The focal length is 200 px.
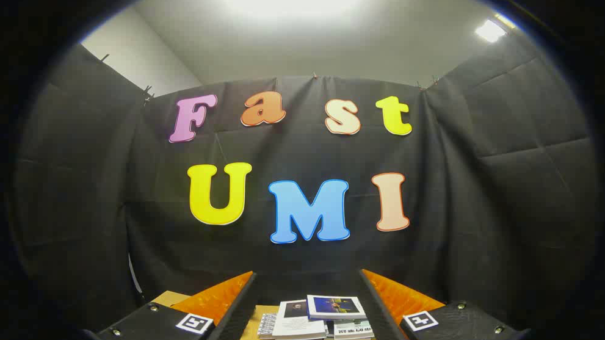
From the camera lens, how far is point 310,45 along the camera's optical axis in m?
1.76

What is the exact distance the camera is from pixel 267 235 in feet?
2.76

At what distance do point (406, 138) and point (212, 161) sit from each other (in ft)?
3.31

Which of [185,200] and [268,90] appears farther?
[268,90]

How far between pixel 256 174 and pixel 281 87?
1.996 ft

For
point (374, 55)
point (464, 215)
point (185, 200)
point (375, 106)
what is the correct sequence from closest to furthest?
point (464, 215), point (185, 200), point (375, 106), point (374, 55)

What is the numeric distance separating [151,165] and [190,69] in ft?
5.93

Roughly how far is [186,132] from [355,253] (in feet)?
3.80

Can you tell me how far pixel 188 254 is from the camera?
32.51 inches

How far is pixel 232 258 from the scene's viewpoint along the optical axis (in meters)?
0.82

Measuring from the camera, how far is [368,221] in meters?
0.84

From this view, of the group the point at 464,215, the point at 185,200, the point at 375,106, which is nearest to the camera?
the point at 464,215

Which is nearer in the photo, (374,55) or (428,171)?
(428,171)

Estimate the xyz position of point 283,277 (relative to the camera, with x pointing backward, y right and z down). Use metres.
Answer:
(-0.789, -0.091, 0.559)

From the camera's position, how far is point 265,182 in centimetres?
90.1

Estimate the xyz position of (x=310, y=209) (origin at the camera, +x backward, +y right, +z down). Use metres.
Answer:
(-0.856, 0.034, 0.197)

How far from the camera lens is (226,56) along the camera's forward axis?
185.7 cm

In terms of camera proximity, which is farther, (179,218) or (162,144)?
(162,144)

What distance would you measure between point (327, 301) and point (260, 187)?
62.0 cm

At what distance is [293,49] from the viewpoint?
180.9cm

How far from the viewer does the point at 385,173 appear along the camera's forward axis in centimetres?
88.8

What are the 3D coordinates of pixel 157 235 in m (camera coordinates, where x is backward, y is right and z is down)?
(-0.848, -0.819, 0.387)

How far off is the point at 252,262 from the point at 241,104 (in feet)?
3.13
